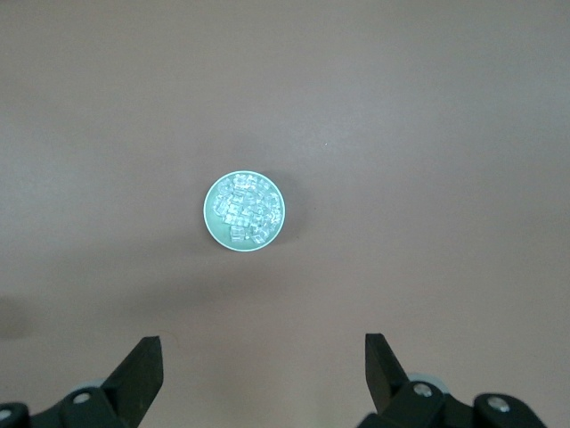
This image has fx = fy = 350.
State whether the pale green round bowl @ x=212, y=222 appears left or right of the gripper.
left

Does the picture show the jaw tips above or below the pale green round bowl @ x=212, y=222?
below

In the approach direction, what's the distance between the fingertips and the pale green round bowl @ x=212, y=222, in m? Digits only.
0.424

